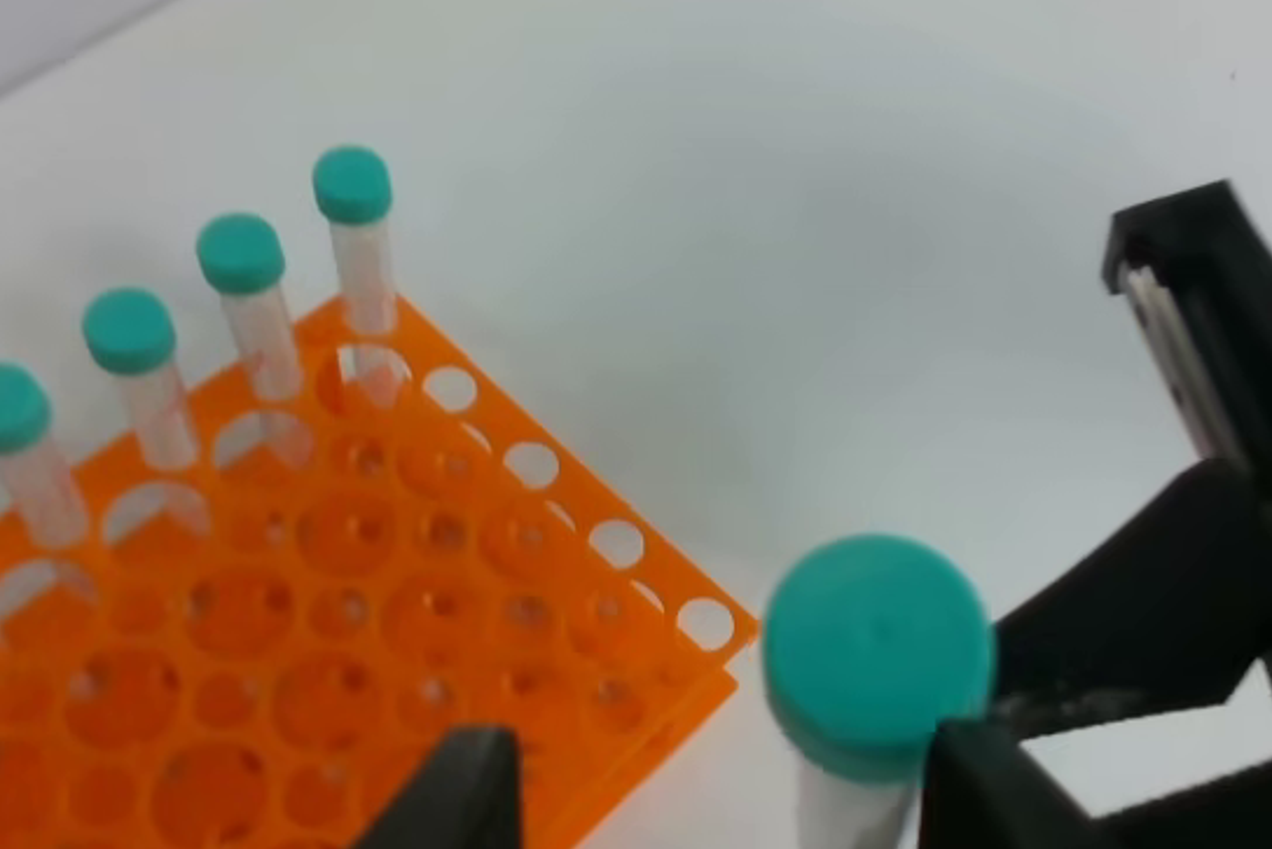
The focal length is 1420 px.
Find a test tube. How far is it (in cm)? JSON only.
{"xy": [878, 639], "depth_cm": 12.2}
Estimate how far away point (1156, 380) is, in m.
0.52
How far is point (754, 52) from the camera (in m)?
0.58
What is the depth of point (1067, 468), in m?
0.49
